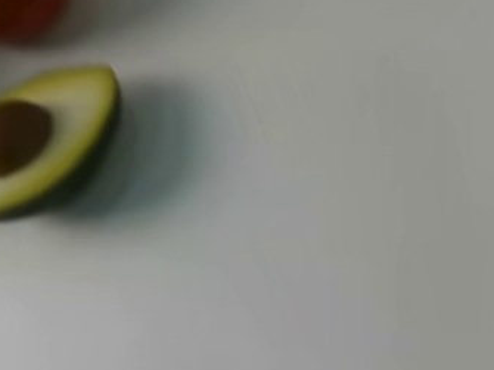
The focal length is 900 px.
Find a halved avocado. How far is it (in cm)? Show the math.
Position in the image: (36, 140)
Opposite edges: (3, 95), (59, 199)
Size in pixels = √((59 - 3)² + (199 - 95)²) = 118 px
True size ≈ 5.3 cm
Distance = focal length × true size / size in pixels = 900 × 5.3 / 118 = 40.4 cm
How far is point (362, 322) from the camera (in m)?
0.367
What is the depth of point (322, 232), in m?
0.379
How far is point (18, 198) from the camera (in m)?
0.385
